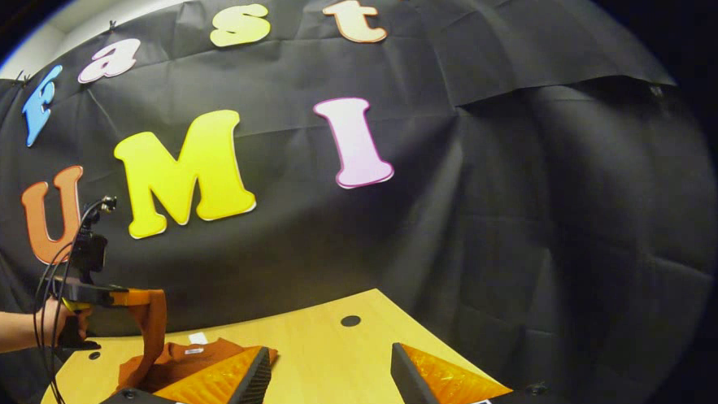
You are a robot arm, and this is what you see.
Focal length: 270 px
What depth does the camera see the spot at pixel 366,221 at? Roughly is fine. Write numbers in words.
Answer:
seven hundred seventy millimetres
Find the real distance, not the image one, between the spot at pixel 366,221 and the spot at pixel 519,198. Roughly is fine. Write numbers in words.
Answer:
four hundred sixty-eight millimetres
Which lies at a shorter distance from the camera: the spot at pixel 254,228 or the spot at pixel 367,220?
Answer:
the spot at pixel 254,228
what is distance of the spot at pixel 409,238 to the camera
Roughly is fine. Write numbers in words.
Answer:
eight hundred forty-three millimetres
